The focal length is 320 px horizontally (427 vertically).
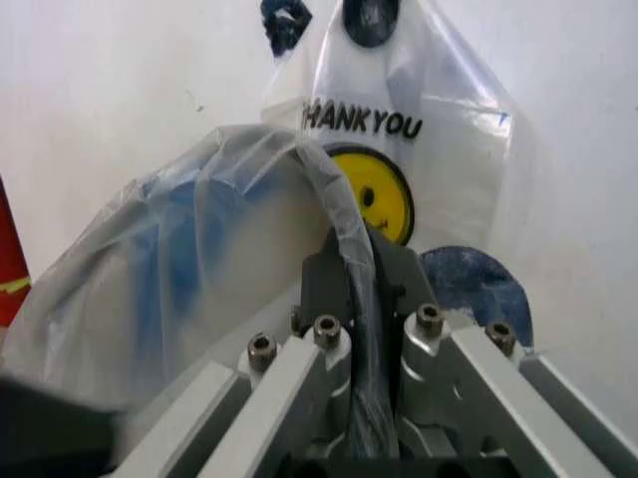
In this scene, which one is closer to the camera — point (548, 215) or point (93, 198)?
point (548, 215)

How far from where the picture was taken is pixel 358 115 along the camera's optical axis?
336mm

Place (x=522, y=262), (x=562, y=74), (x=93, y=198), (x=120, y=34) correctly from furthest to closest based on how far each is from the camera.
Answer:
(x=93, y=198), (x=120, y=34), (x=522, y=262), (x=562, y=74)

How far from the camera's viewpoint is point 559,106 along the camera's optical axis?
0.993 feet

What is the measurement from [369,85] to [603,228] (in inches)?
10.04

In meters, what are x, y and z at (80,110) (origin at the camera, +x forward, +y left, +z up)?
(0.534, 0.391, 0.163)

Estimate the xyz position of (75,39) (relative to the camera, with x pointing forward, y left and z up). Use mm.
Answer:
(494, 369, 232)

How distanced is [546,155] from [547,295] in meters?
0.12

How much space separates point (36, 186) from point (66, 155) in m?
0.12

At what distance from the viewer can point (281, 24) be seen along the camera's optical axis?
1.233ft

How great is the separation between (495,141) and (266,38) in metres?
0.27

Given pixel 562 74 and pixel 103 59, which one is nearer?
pixel 562 74

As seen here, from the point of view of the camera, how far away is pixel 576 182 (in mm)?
314

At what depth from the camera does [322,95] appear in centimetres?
32.4

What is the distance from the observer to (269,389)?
0.07 meters

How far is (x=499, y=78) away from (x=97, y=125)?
582mm

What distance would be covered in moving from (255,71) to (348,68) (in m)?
0.14

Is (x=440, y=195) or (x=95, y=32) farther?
(x=95, y=32)

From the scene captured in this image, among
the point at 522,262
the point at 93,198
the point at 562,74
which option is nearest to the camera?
the point at 562,74

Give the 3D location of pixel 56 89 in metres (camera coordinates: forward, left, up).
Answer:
(0.540, 0.435, 0.191)

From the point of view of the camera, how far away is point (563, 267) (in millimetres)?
339

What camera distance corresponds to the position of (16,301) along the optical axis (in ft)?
2.52

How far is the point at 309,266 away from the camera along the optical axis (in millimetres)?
103
